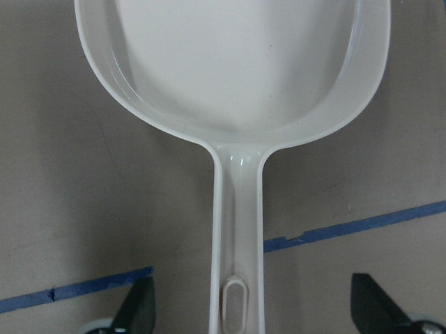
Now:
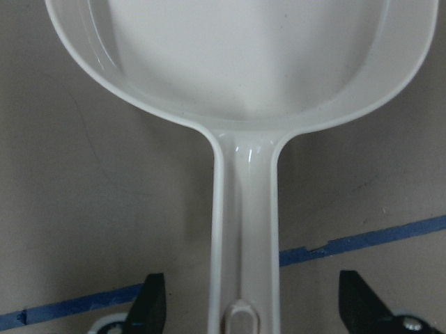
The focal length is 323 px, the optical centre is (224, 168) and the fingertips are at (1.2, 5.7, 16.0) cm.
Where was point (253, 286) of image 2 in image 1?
[243, 265]
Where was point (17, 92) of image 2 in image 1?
[46, 107]
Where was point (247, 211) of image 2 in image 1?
[239, 208]
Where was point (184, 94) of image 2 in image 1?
[187, 111]
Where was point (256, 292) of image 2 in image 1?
[246, 271]
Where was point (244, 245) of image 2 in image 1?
[237, 235]
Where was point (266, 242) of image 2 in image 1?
[253, 232]
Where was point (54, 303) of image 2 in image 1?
[77, 283]
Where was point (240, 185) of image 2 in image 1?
[234, 188]
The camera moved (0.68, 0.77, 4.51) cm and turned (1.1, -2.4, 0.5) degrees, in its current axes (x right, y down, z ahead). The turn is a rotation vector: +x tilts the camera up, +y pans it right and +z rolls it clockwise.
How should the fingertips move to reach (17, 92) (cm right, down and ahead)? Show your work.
Same point in image 1: (46, 107)
Lens distortion: small
Corrected for the turn = (46, 107) rotated by (-1.1, 2.4, -0.5) degrees = (63, 116)
Parallax in x = 63 - 17 = 46 px
Pixels from centre = 63 - 224 = -161 px
Depth = (focal length · move right - pixels from centre · move ahead) / parallax = (323 · 0.68 - (-161) · 4.51) / 46 = (219.64 - (-726.11)) / 46 = 945.75 / 46 = 20.6 cm
Right of the camera = (x - centre x) · depth / focal length = (17 - 224) · 20.6 / 323 = -13.2 cm
Down from the camera = (y - centre y) · depth / focal length = (92 - 168) · 20.6 / 323 = -4.8 cm
Offset = (right, down, depth) - fingertips = (-13.2, -4.8, 20.6) - (1.2, 5.7, 16.0) = (-14.4, -10.5, 4.6) cm
Between the fingers? no
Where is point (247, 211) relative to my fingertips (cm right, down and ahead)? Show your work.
Same point in image 1: (239, 208)
Lens distortion: small
Corrected for the turn = (239, 208) rotated by (-1.1, 2.4, -0.5) degrees = (253, 214)
Parallax in x = 253 - 247 = 6 px, too small to triangulate
Depth ≈ 15.1 cm
Right of the camera = (x - centre x) · depth / focal length = (247 - 224) · 15.1 / 323 = 1.1 cm
Down from the camera = (y - centre y) · depth / focal length = (211 - 168) · 15.1 / 323 = 2.0 cm
Offset = (right, down, depth) - fingertips = (1.1, 2.0, 15.1) - (1.2, 5.7, 16.0) = (-0.1, -3.7, -0.9) cm
Between the fingers? no
